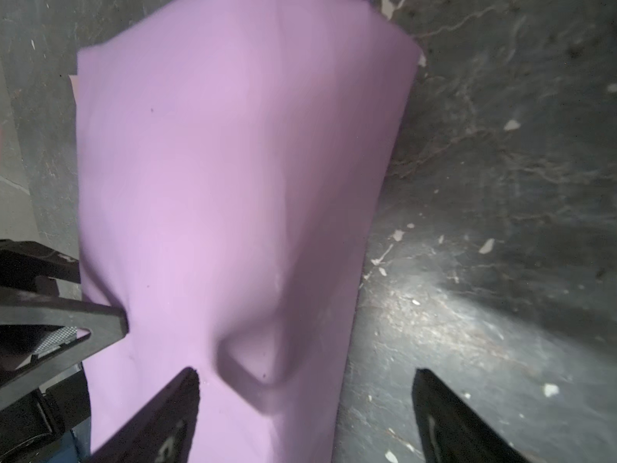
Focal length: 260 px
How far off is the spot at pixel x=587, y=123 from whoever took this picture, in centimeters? Roughly 8.8 cm.
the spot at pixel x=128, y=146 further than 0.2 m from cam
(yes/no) No
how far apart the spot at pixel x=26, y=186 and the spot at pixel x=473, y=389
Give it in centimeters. Estimated: 67.2 cm.
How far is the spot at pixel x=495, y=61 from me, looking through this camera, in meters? 0.097 m.
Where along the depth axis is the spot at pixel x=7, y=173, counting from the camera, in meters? The spot at pixel x=7, y=173 sits about 0.474 m away.
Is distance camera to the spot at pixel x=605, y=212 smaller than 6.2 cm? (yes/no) No
